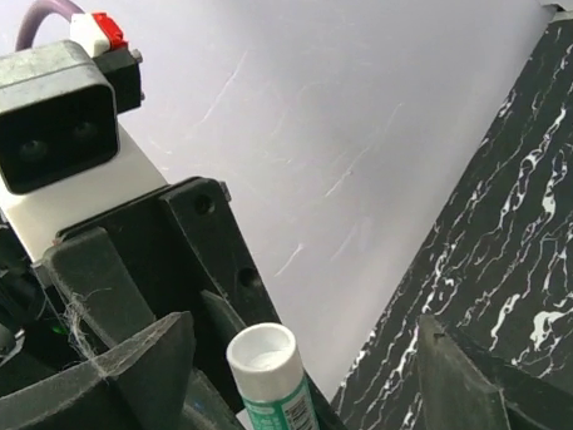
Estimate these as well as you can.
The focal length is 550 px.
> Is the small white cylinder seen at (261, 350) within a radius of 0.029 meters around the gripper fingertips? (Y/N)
Y
